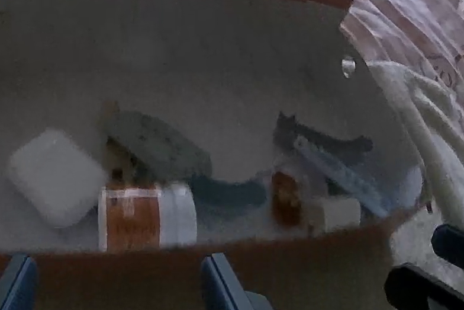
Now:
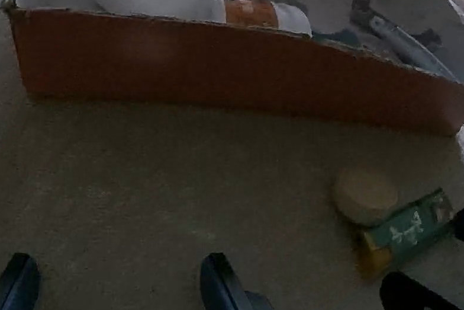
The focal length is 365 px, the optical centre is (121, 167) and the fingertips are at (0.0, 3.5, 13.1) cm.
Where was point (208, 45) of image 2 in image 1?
[97, 262]
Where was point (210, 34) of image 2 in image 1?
[93, 259]
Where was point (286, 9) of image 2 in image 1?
[174, 193]
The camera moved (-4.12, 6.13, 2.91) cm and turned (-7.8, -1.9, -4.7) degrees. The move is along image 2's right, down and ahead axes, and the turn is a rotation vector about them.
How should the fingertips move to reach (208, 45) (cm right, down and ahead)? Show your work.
Same point in image 1: (97, 262)
Lens distortion: small
Without the rotation = (97, 262) rotated by (7.8, 1.9, 4.7) degrees = (104, 209)
Parallax in y = 209 - 45 = 164 px
Pixels from centre = 209 - 167 = 42 px
Depth = (focal length * move down - pixels from centre * move ahead) / parallax = (365 * 6.13 - 42 * 2.91) / 164 = (2237.45 - 122.22) / 164 = 2115.23 / 164 = 12.9 cm
Right of the camera: about 3.3 cm
Down from the camera: about -4.6 cm
Offset = (right, down, depth) - fingertips = (3.3, -4.6, 12.9) - (0.0, 3.5, 13.1) = (3.3, -8.1, -0.2) cm
Between the fingers? no
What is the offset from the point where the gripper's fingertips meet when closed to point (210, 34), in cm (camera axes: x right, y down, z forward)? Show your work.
Same point in image 1: (93, 259)
Lens distortion: noticeable, but triangulation still works here
Without the rotation = (93, 259) rotated by (7.8, 1.9, 4.7) degrees = (100, 205)
Parallax in y = 205 - 34 = 171 px
Pixels from centre = 205 - 167 = 38 px
Depth = (focal length * move down - pixels from centre * move ahead) / parallax = (365 * 6.13 - 38 * 2.91) / 171 = (2237.45 - 110.58) / 171 = 2126.87 / 171 = 12.4 cm
Right of the camera: about 3.3 cm
Down from the camera: about -4.9 cm
Offset = (right, down, depth) - fingertips = (3.3, -4.9, 12.4) - (0.0, 3.5, 13.1) = (3.3, -8.4, -0.7) cm
Between the fingers? no
